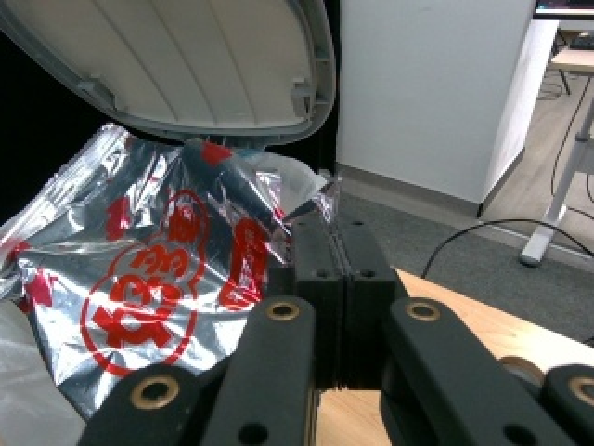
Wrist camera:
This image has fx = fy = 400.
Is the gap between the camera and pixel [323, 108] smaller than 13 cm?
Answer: no
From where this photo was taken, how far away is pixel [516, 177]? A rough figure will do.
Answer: around 209 cm
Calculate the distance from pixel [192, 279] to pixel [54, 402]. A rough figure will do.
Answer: around 10 cm
